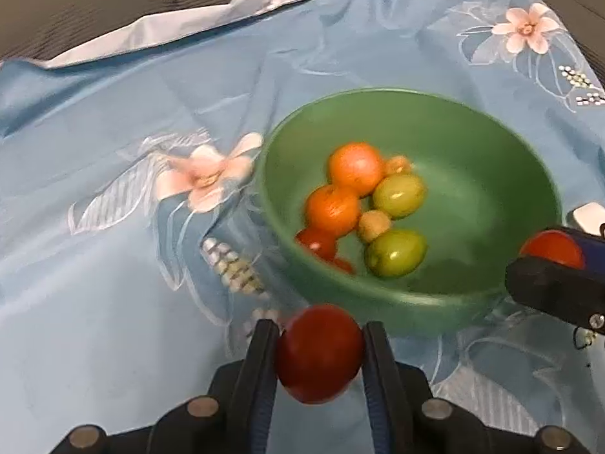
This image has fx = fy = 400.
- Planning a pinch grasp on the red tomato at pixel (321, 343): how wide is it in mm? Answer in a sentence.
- In reality, the red tomato at pixel (321, 343) is 28 millimeters wide.
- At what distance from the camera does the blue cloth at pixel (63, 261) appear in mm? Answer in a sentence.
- Relative to the camera, the blue cloth at pixel (63, 261) sits at a depth of 269 millimeters.
